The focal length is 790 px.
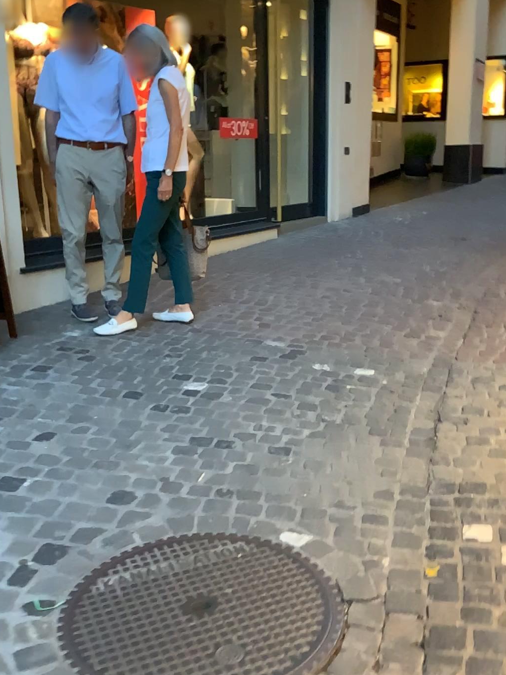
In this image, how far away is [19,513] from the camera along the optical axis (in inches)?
101

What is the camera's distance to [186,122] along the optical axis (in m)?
4.55

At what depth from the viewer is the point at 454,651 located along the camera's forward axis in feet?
6.20

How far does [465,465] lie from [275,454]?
0.69m

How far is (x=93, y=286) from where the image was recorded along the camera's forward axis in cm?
480

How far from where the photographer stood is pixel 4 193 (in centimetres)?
433

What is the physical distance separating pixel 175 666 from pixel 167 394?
1776mm

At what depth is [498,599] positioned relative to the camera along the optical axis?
6.78 ft

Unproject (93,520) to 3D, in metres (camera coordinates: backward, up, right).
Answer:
(-2.52, -0.58, -0.51)

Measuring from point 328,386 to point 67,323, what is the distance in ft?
5.85

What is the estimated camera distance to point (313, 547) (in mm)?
2370

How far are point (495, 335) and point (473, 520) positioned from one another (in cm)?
207

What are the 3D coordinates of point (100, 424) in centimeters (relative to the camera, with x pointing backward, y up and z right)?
(-322, -35, -62)

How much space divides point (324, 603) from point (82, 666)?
25.1 inches

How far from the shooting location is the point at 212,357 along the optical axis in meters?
4.06

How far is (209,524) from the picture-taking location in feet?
8.22

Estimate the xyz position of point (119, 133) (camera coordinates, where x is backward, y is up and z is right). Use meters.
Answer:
(-4.68, 1.20, -0.79)

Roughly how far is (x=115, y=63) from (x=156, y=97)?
0.42m
